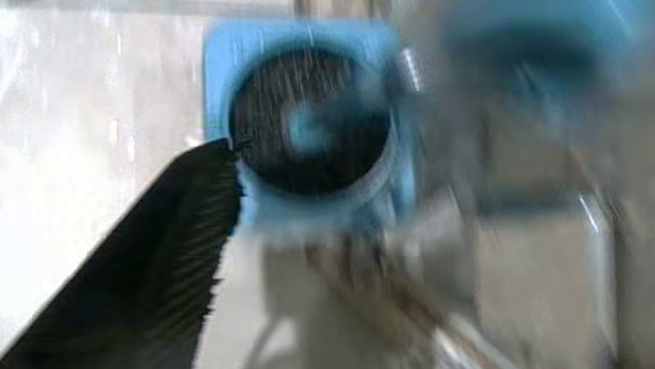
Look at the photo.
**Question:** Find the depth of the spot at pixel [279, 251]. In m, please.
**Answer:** Approximately 0.522 meters

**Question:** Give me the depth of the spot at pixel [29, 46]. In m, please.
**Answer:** Approximately 0.489 meters

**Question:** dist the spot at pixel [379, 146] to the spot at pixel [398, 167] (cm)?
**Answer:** Approximately 1.3 centimeters

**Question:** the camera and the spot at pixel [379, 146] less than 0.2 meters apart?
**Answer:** No

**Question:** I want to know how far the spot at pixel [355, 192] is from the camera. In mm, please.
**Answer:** Approximately 357 millimeters

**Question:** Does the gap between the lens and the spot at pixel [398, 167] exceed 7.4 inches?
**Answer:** Yes

